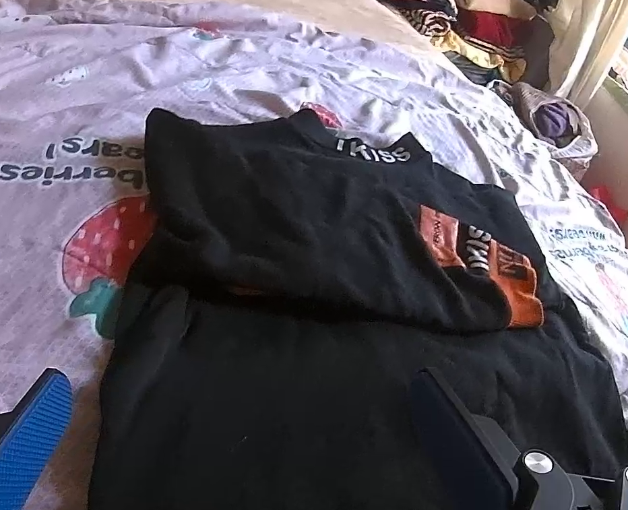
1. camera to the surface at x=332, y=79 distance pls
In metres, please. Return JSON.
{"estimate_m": 0.566}
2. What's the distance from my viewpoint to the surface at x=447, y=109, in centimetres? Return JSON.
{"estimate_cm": 65.6}
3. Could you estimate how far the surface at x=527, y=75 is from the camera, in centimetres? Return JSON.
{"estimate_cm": 169.0}
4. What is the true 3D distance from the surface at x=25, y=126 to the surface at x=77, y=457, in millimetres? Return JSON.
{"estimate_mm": 282}
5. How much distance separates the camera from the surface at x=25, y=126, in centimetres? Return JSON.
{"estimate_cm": 28.0}
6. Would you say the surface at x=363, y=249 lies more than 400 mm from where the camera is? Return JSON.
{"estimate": false}
